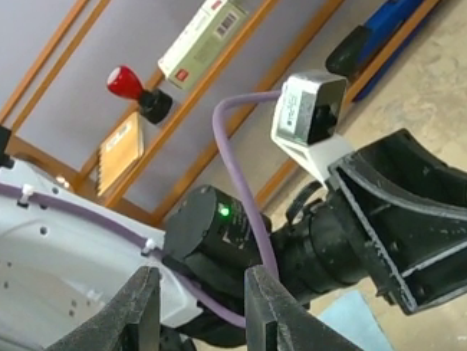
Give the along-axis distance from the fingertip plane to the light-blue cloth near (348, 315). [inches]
Approximately 7.2in.
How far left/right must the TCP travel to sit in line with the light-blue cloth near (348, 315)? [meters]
Just about 0.138m to the right.
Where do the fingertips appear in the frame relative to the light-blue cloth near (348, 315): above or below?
The fingertips appear above the light-blue cloth near (348, 315) in the frame.
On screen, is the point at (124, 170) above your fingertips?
Yes.
